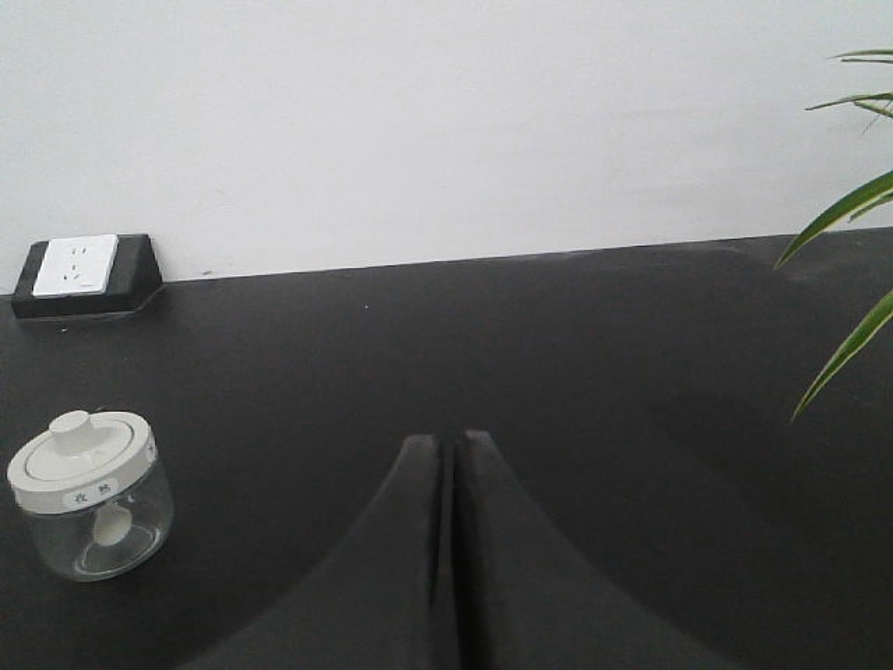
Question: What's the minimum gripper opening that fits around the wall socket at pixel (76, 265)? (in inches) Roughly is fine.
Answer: 4 inches

